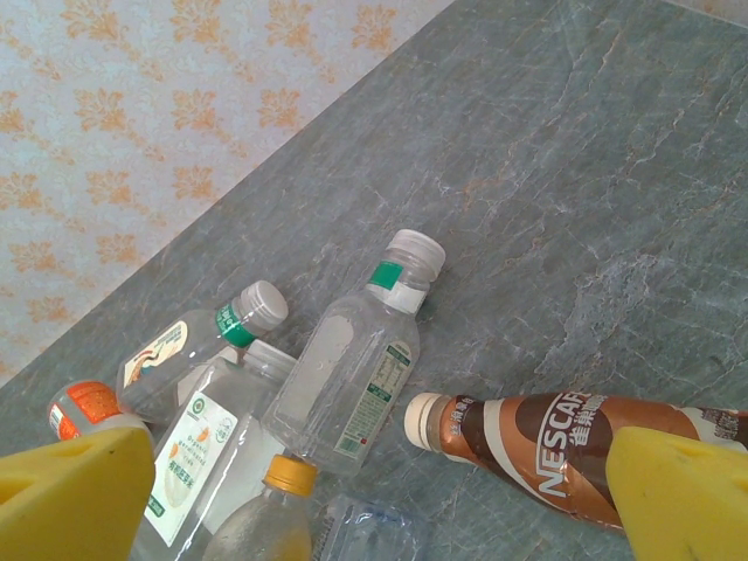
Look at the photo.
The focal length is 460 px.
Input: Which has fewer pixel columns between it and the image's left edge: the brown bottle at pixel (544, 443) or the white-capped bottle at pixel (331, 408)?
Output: The white-capped bottle
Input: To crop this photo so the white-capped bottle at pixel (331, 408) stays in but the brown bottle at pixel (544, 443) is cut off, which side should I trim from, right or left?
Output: Right
